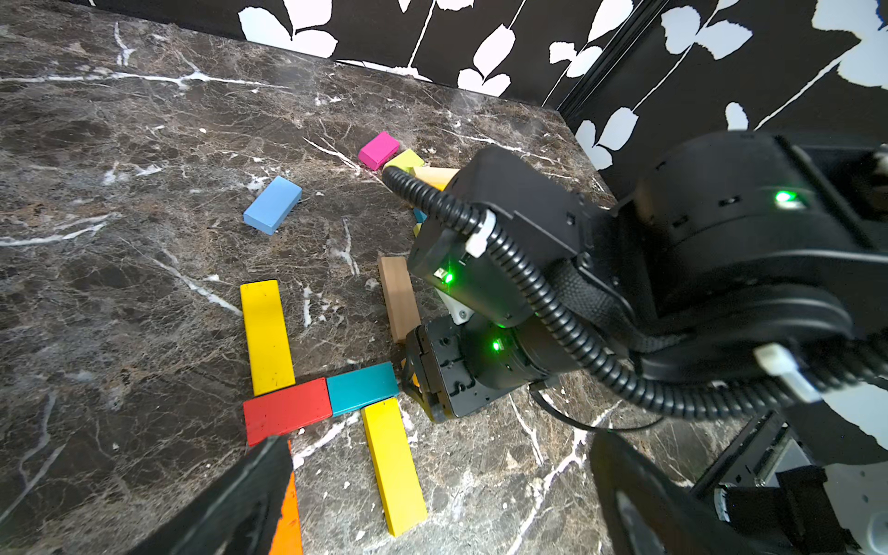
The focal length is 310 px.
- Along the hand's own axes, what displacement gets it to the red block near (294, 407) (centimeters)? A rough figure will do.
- 11 cm to the left; 11 cm down; 11 cm forward
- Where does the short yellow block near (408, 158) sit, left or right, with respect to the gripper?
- left
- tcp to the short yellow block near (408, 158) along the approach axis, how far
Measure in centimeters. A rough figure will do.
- approx. 40 cm
